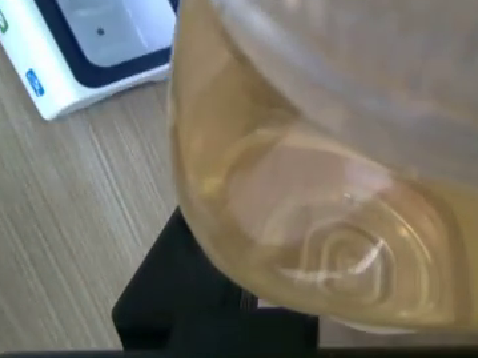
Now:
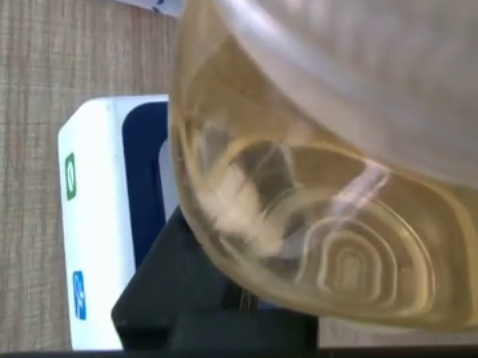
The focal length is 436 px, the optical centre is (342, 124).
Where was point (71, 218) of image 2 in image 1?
[11, 43]
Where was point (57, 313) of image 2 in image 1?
[25, 101]
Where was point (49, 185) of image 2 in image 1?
out of view
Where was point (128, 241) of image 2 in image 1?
[52, 42]
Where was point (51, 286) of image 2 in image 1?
[14, 87]
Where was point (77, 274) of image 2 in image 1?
[29, 72]
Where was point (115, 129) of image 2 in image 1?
out of view
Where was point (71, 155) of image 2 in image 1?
out of view
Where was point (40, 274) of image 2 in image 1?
[4, 81]
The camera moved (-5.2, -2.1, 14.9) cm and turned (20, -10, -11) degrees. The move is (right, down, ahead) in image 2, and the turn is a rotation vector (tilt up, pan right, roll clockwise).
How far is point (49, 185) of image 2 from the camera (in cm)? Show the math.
Match in image 1: out of view, so can't triangulate
Depth by eye ~ 18.6 cm
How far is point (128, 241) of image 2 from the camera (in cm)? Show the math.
Match in image 1: (52, 42)
Lens distortion: small
With the camera's turn undone = (52, 42) rotated by (-20, 10, 11) degrees = (160, 154)
Disparity in y = 154 - 241 = -87 px
Pixels from centre = 154 - 124 = 30 px
Depth = (focal length * move down - pixels from centre * move ahead) / disparity = (436 * (-2.1) - 30 * 14.9) / (-87) = (-915.6 - 447) / (-87) = -1362.6 / (-87) = 15.7 cm
